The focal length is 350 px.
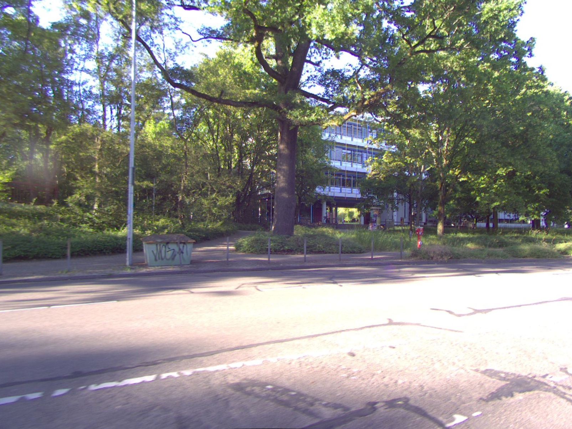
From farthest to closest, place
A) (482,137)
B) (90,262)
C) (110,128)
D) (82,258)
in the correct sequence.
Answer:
(482,137)
(110,128)
(82,258)
(90,262)

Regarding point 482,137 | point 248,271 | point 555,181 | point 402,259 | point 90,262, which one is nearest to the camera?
point 248,271

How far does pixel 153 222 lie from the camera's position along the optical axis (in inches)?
699

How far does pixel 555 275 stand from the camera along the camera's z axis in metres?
10.3

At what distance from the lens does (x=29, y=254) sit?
39.0 feet

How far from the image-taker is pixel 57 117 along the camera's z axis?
1184 cm

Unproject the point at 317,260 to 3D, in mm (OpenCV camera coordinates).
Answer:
(1159, 1630, 13062)

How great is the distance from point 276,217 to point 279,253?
271 cm

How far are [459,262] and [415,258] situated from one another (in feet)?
5.30

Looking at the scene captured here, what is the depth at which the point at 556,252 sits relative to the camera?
1855 centimetres

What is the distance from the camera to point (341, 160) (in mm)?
59395

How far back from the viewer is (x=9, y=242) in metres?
11.5

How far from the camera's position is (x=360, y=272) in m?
10.2

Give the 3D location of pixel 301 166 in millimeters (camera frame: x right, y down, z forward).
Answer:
(1442, -4509, 34386)

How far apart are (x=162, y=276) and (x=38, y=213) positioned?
979 cm

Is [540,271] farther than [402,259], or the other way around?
[402,259]

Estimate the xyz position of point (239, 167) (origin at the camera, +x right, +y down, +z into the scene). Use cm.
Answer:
(-351, -338, 2629)

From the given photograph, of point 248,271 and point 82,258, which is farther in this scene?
point 82,258

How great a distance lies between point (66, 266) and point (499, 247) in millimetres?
19487

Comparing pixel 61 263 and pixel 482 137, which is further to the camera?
pixel 482 137

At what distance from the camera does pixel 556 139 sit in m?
27.1

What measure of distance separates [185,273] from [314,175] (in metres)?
25.1

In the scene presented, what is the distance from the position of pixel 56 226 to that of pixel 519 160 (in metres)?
24.2
